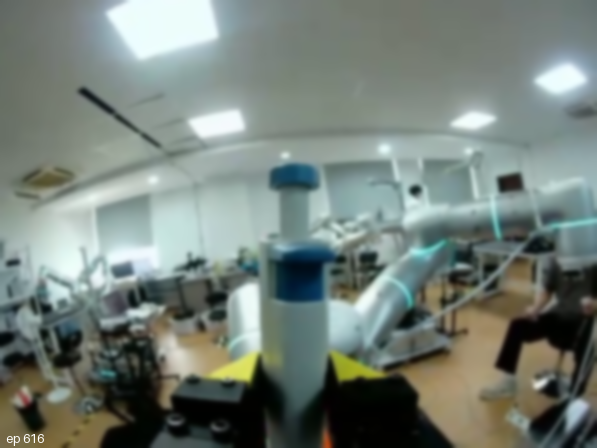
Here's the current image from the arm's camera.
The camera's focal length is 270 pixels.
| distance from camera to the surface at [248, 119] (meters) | 3.0 |
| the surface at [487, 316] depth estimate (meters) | 2.4 |
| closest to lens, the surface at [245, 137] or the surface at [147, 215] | surface at [245, 137] |
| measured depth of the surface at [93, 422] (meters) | 1.2 |
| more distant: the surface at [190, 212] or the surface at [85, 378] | surface at [190, 212] |
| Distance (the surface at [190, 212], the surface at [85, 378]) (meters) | 3.8 |
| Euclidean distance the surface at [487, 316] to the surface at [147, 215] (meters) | 6.3 |
